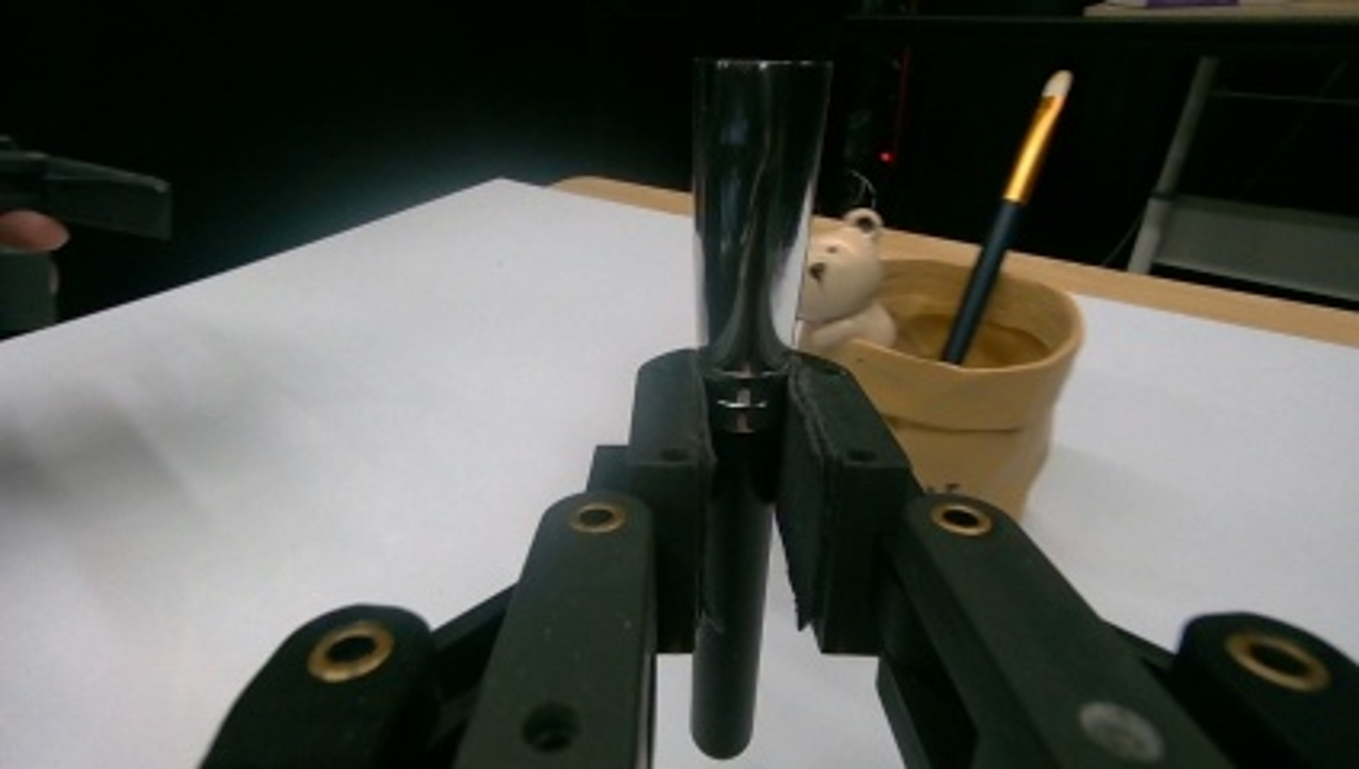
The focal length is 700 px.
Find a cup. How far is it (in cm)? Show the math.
Pixel: (966, 411)
Endpoints: (853, 340), (1053, 409)
Apparent size = sqrt((1053 - 853)**2 + (409 - 340)**2) = 212 px
Real size ~ 5.5 cm
Depth = focal length * real size / apparent size = 700 * 5.5 / 212 = 18.2 cm
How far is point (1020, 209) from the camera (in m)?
0.209
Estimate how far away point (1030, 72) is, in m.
1.438
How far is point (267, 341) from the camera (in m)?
0.381
